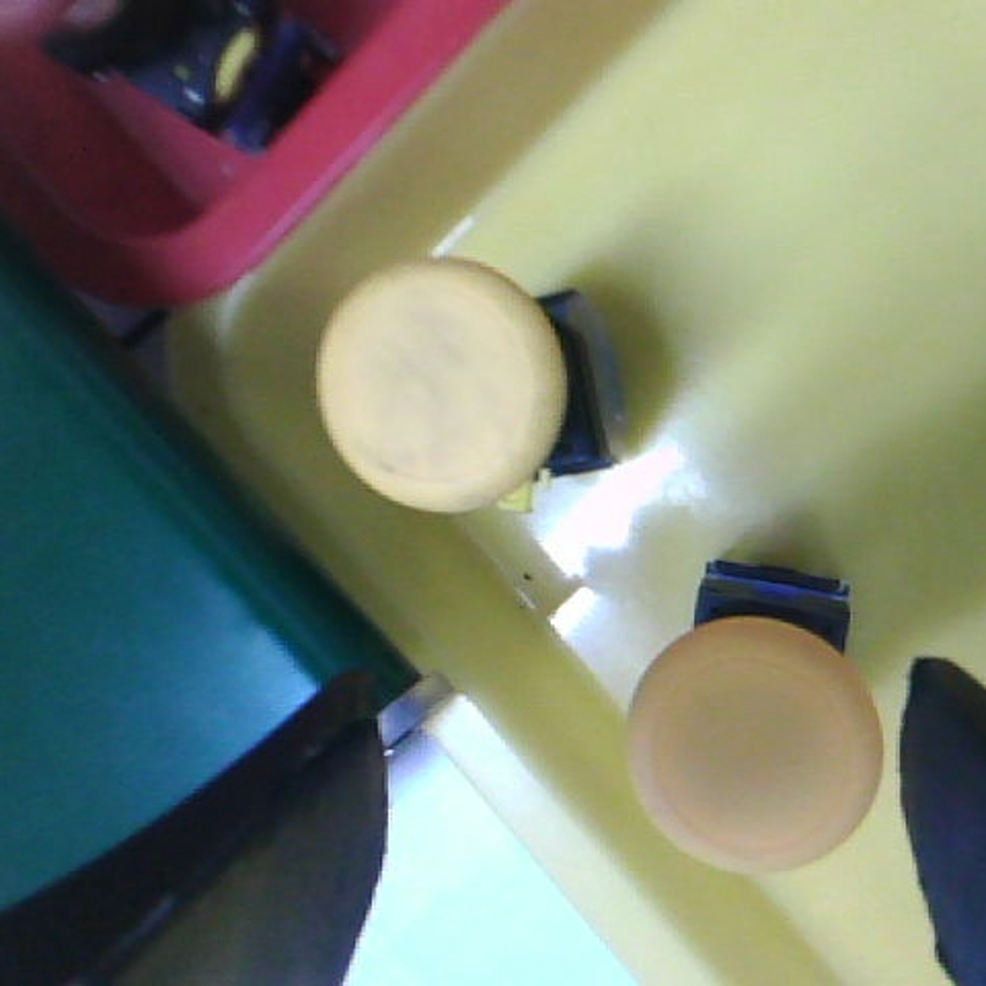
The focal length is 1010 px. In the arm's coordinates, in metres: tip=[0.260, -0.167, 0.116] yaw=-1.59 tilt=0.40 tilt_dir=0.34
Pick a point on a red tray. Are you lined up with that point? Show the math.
Red tray: pixel (140, 206)
Going straight down, the gripper lands at: (696, 689)
Offset right in the image ≈ -0.125 m
Offset up in the image ≈ 0.093 m
Image right, in the arm's axes = (cos(yaw), sin(yaw)) = (cos(-1.59), sin(-1.59)) = (-0.019, -1.000)
Image up, in the arm's axes = (-sin(yaw), cos(yaw)) = (1.000, -0.019)
Move = offset right · image right + offset up · image up = -0.125 · (-0.019, -1.000) + 0.093 · (1.000, -0.019) = (0.095, 0.123) m
New position = tip + move = (0.260, -0.167) + (0.095, 0.123) = (0.355, -0.044) m
Distance to move = √(0.095² + 0.123²) = 0.155 m
Lined up (within 0.02 m)? 0.155 ≥ 0.02, so no
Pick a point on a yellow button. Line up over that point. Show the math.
Yellow button: pixel (442, 378)
Going straight down, the gripper lands at: (696, 689)
Offset right in the image ≈ -0.037 m
Offset up in the image ≈ 0.046 m
Image right, in the arm's axes = (cos(yaw), sin(yaw)) = (cos(-1.59), sin(-1.59)) = (-0.019, -1.000)
Image up, in the arm's axes = (-sin(yaw), cos(yaw)) = (1.000, -0.019)
Move = offset right · image right + offset up · image up = -0.037 · (-0.019, -1.000) + 0.046 · (1.000, -0.019) = (0.047, 0.036) m
New position = tip + move = (0.260, -0.167) + (0.047, 0.036) = (0.307, -0.131) m
Distance to move = √(0.047² + 0.036²) = 0.059 m
Lined up already (within 0.02 m)? 0.059 ≥ 0.02, so no
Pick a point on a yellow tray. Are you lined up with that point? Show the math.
Yellow tray: pixel (835, 216)
Going straight down, the gripper lands at: (696, 689)
Offset right in the image ≈ 0.023 m
Offset up in the image ≈ 0.086 m
Image right, in the arm's axes = (cos(yaw), sin(yaw)) = (cos(-1.59), sin(-1.59)) = (-0.019, -1.000)
Image up, in the arm's axes = (-sin(yaw), cos(yaw)) = (1.000, -0.019)
Move = offset right · image right + offset up · image up = 0.023 · (-0.019, -1.000) + 0.086 · (1.000, -0.019) = (0.086, -0.025) m
New position = tip + move = (0.260, -0.167) + (0.086, -0.025) = (0.346, -0.192) m
Distance to move = √(0.086² + (-0.025)²) = 0.090 m
Lined up (within 0.02 m)? 0.090 ≥ 0.02, so no
